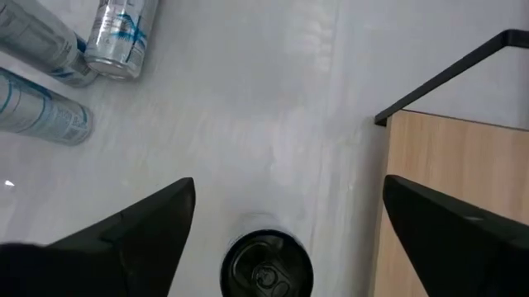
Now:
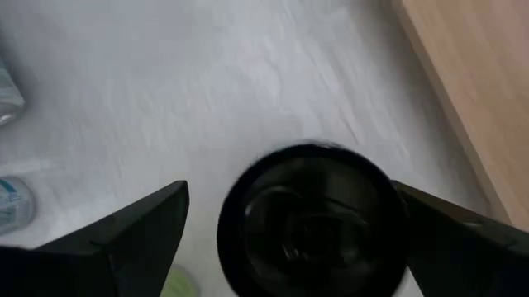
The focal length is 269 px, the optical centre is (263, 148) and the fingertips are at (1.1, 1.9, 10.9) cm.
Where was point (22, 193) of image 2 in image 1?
[88, 125]
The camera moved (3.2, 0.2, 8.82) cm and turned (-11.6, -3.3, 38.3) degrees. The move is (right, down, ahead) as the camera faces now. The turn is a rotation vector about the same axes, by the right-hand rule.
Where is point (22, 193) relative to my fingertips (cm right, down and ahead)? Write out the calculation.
Match in image 1: (88, 125)
Lens distortion: small
Without the rotation = (88, 125) rotated by (11.6, 3.3, -38.3) degrees = (114, 181)
Shift in x = 114 - 22 = 92 px
Pixels from centre = 114 - 263 = -149 px
Depth = (focal length * move right - pixels from centre * move ahead) / shift = (269 * 3.2 - (-149) * 8.82) / 92 = (860.8 - (-1314.18)) / 92 = 2174.98 / 92 = 23.6 cm
Right of the camera ≈ -21.4 cm
Down from the camera ≈ 4.0 cm
From the fingertips = (right, down, depth) - fingertips = (-21.4, 4.0, 23.6) - (1.1, 1.9, 10.9) = (-22.5, 2.1, 12.7) cm
Between the fingers? no
